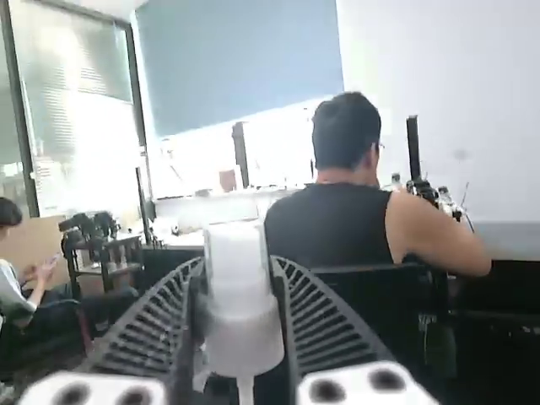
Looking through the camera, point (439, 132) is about 2.29m away.
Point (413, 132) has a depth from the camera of 1.70m.
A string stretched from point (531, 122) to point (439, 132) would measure 0.45m.
